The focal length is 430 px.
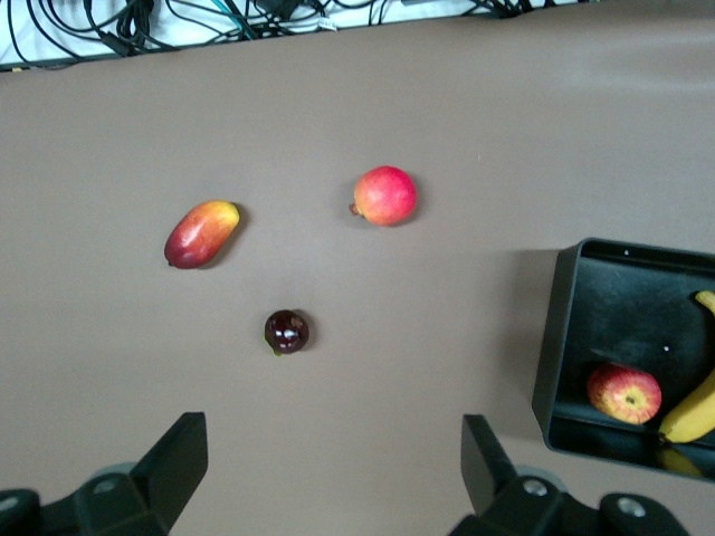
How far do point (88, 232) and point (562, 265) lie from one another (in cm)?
68.9

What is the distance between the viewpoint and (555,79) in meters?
0.56

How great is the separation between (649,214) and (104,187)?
777mm

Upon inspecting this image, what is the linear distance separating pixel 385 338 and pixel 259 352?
187mm

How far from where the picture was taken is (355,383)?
2.013ft

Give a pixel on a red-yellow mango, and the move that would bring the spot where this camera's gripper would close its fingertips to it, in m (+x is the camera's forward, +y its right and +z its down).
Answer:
(201, 232), offset (0.419, -0.205, -0.116)

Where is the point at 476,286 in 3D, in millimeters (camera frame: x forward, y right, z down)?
(586, 156, 18)

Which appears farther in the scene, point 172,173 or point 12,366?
point 12,366

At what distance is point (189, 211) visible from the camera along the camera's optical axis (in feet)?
2.11

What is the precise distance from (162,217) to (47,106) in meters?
0.26

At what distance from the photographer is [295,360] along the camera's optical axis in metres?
0.63

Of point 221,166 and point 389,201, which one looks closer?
point 389,201

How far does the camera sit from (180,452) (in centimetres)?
12.8

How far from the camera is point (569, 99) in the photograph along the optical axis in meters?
0.56

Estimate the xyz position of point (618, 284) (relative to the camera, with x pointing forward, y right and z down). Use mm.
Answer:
(559, 334, 15)

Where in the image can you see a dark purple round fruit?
[285,331]

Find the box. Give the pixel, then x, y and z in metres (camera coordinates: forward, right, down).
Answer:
[555,336], at (0.511, 0.231, 0.076)

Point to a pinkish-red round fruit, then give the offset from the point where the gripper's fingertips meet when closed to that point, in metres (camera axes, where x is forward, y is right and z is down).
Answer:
[385,194], offset (0.364, 0.041, -0.157)

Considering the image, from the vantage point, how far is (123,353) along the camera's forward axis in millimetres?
666

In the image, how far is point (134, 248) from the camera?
65.9 cm

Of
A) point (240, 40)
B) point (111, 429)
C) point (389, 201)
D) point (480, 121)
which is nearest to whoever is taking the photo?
point (389, 201)
